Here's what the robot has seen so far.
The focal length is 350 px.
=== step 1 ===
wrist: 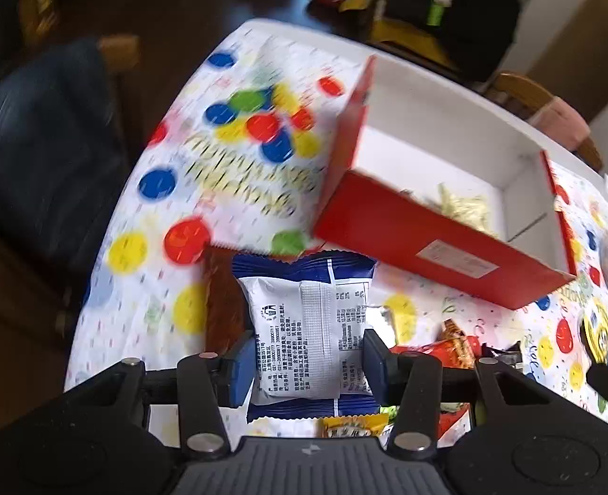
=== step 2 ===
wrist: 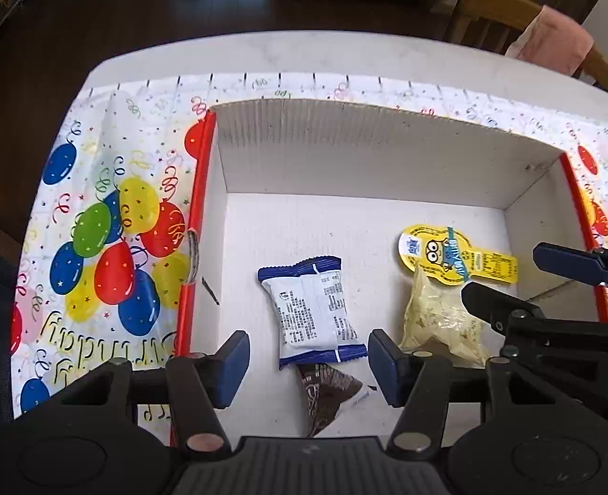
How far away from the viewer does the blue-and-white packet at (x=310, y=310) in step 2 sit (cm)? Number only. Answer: 25.5
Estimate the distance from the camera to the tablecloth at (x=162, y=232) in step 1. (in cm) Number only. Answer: 31.5
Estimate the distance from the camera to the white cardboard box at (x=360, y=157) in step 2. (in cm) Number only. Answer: 25.9
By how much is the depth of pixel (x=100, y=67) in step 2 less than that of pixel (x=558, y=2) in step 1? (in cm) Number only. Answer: 94.9
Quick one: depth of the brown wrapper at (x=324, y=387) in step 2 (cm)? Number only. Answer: 21.2
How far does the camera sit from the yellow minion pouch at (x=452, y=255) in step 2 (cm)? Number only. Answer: 28.7
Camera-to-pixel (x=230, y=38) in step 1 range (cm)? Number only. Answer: 49.0
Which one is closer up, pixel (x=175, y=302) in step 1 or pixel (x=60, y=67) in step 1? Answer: pixel (x=175, y=302) in step 1
